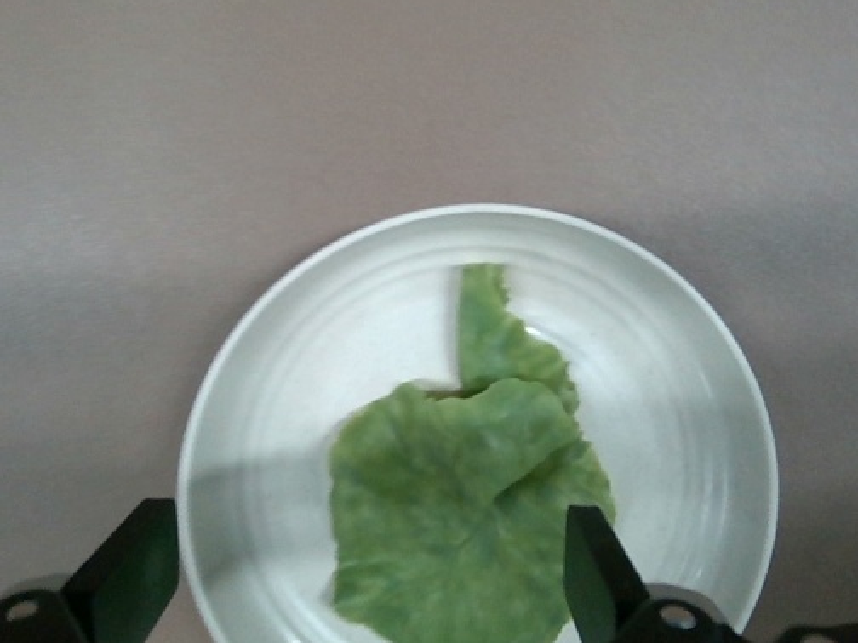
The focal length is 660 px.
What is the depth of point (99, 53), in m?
0.23
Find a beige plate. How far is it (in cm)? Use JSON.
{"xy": [290, 366], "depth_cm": 22.2}
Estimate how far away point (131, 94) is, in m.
0.23
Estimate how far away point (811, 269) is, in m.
0.24
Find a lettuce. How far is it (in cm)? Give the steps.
Position in the image: (458, 517)
Endpoints: (372, 632), (570, 374)
Size in the image = sqrt((570 - 372)^2 + (632 - 374)^2) = 325 px
True size: about 11.6 cm
Depth = focal length * true size / size in the image = 660 * 11.6 / 325 = 23.6 cm
